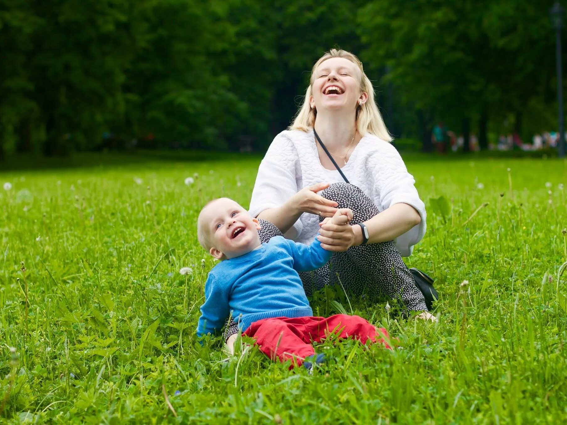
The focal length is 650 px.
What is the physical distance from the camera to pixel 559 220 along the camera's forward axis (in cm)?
522

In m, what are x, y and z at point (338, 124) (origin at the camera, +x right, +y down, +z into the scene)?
(0.31, -0.49, 3.63)

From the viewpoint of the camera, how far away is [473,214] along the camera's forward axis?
4.87m

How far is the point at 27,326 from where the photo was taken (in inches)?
127

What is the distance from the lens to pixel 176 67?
30.2 m

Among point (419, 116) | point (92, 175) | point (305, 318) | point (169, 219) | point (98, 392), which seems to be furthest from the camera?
point (419, 116)

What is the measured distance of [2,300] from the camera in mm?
3813

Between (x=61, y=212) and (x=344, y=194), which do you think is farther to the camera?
(x=61, y=212)

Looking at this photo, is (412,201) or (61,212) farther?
(61,212)

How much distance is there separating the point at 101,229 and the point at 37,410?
3.54 metres

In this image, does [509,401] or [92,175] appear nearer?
[509,401]

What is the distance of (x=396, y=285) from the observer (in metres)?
3.29

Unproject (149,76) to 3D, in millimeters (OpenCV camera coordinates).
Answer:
(-6235, -6332, 30360)

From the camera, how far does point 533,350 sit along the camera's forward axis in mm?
2280

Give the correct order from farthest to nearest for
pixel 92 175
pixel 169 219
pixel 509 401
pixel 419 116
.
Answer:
pixel 419 116 → pixel 92 175 → pixel 169 219 → pixel 509 401

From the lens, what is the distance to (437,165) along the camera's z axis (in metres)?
19.1

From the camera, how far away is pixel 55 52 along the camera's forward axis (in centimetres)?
2225

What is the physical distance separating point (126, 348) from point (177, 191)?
225 inches

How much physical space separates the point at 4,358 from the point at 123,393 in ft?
2.72

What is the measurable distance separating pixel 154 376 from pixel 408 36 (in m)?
25.1

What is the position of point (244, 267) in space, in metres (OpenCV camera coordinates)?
(-0.18, 0.24, 2.91)

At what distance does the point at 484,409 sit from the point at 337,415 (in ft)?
1.50

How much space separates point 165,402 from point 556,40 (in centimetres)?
2170
